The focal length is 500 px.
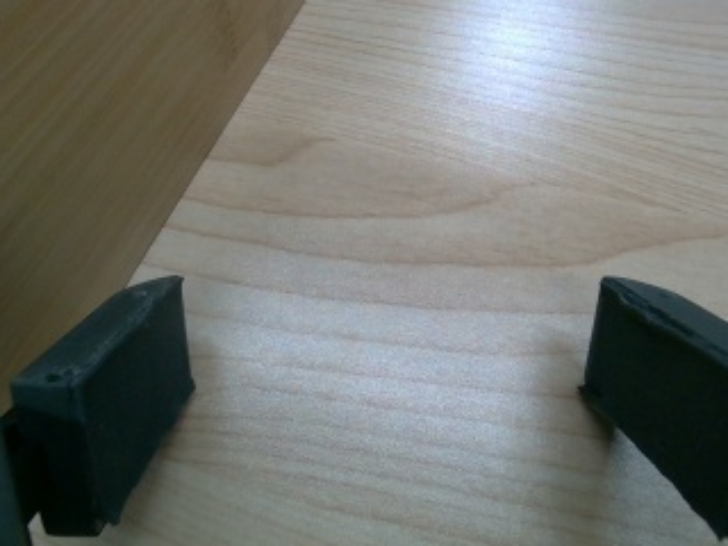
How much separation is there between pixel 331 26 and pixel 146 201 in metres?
0.086

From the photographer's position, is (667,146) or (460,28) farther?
(460,28)

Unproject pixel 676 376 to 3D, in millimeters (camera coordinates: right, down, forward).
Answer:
(43, 14, 69)

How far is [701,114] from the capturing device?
13.9 cm

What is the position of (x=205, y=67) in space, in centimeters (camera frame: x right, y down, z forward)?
(-3.8, -4.9, 11.5)

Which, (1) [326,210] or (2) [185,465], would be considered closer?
(2) [185,465]

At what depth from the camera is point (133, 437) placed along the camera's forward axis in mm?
69

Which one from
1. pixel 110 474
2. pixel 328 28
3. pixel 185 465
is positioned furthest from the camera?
pixel 328 28

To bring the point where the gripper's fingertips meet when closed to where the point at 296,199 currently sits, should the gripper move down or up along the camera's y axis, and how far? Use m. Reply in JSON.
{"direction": "up", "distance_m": 0.025}

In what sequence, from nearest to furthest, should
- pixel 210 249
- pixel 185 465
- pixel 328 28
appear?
pixel 185 465 < pixel 210 249 < pixel 328 28

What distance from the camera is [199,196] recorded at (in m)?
0.121

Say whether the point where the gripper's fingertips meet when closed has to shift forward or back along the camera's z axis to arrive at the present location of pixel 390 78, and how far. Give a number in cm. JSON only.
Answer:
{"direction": "forward", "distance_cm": 3.1}

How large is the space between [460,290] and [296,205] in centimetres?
4.4

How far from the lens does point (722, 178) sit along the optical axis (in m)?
0.128

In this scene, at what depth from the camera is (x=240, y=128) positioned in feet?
0.435

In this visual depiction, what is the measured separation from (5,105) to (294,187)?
6.4 cm

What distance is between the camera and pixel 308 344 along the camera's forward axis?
0.340 feet

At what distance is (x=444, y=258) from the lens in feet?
0.377

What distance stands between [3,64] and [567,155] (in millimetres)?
121

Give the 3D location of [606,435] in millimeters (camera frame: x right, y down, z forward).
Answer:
(47, 31, 97)

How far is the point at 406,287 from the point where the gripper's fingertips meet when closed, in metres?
0.006

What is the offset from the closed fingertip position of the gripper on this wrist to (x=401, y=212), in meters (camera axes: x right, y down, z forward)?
(0.004, -0.021, 0.008)

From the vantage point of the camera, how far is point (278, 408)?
0.097m

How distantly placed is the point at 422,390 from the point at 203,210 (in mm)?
67

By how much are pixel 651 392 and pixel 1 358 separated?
0.103 metres

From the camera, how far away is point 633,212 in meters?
0.122

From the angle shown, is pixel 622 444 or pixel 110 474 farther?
pixel 622 444
